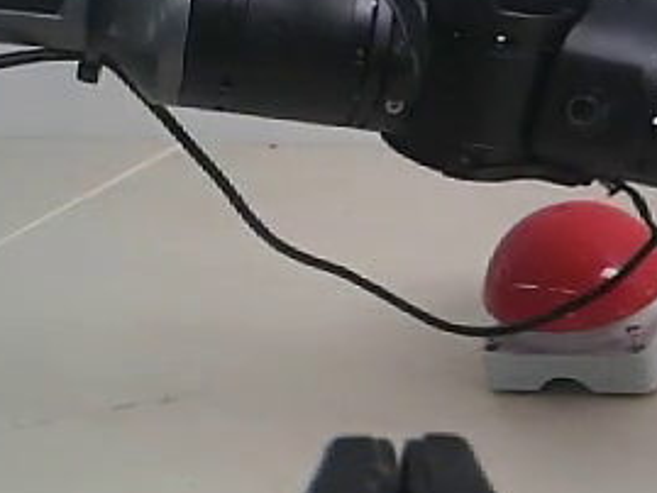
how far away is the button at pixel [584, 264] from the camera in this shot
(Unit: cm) 52.9
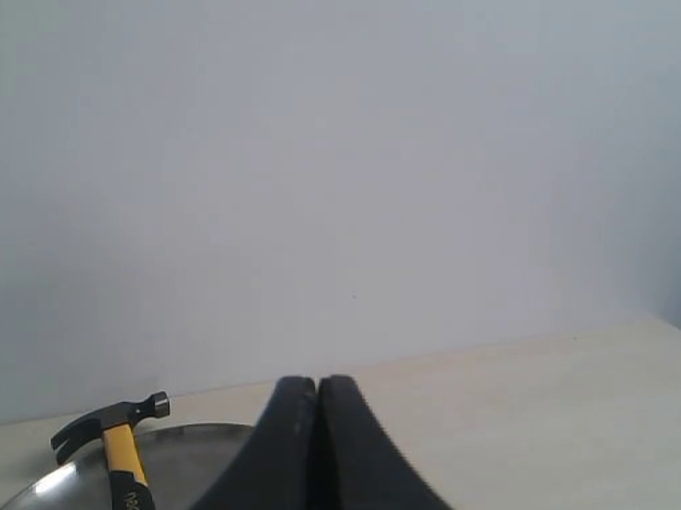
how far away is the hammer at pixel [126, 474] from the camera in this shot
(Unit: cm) 49.4
